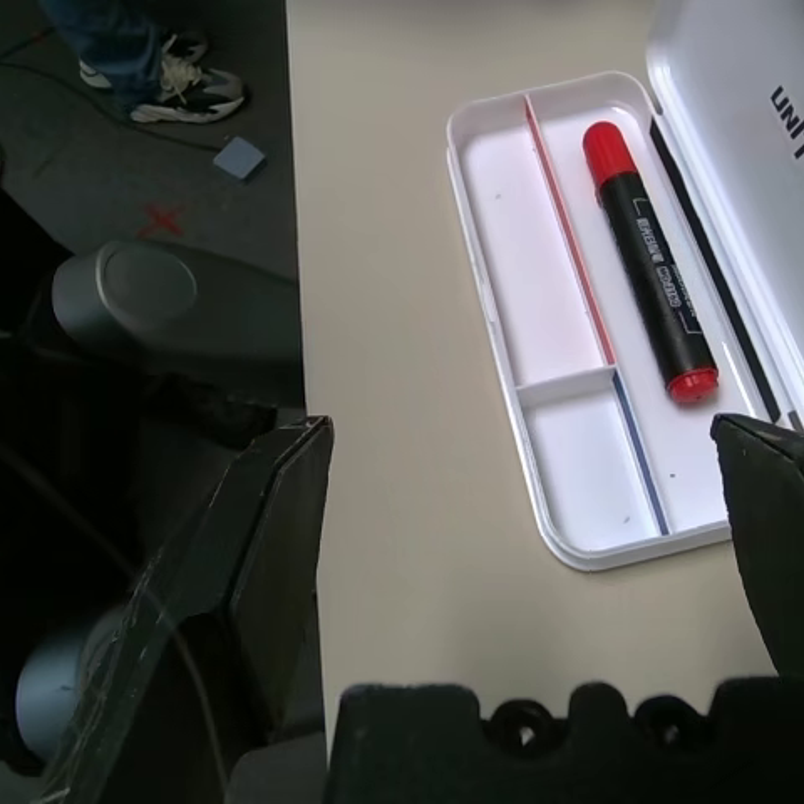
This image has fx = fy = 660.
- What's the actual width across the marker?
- Around 0.7 inches
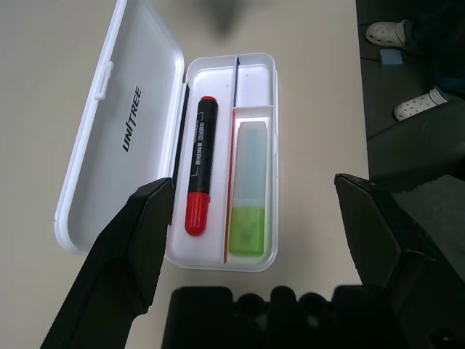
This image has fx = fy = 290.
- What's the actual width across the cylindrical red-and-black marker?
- Around 0.7 inches
